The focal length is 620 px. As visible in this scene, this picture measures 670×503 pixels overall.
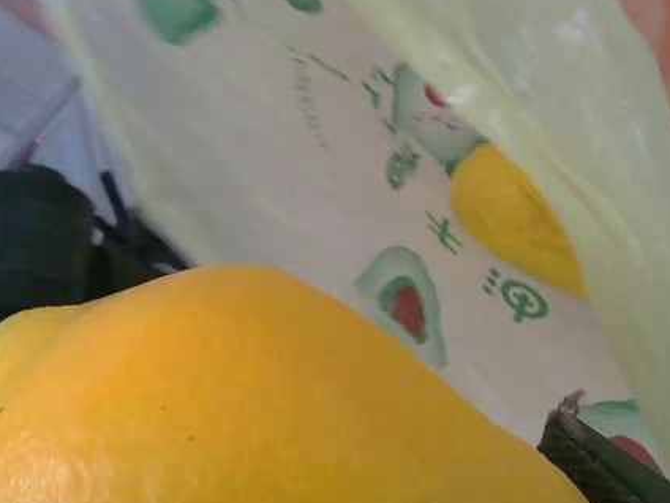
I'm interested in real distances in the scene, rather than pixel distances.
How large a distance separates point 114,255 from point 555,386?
241 mm

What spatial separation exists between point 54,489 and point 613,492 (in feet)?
0.224

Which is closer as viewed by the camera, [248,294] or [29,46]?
[248,294]

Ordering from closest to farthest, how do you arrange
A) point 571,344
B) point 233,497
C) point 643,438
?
point 233,497 < point 643,438 < point 571,344

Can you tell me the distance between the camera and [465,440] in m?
0.075

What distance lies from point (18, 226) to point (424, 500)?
25.5 cm

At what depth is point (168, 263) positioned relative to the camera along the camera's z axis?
385 millimetres

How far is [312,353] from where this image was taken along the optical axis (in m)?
0.075

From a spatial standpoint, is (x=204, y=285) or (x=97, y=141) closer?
(x=204, y=285)

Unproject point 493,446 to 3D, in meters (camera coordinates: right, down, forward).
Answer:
(0.019, 0.023, 0.077)

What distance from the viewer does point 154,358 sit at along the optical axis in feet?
0.228

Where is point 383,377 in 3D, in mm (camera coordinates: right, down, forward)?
(6, 15, 77)

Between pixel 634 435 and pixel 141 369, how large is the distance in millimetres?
209

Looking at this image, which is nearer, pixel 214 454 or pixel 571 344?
pixel 214 454

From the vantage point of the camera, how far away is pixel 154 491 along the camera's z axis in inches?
2.41

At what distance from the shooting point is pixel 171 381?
2.65 inches

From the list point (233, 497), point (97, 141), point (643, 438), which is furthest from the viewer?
point (97, 141)

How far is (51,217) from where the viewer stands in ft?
0.914

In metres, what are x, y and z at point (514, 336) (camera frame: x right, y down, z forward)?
(0.073, 0.035, 0.262)

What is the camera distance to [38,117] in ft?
1.913

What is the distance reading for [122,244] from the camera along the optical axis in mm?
373

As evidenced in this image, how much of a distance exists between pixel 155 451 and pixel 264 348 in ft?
0.055
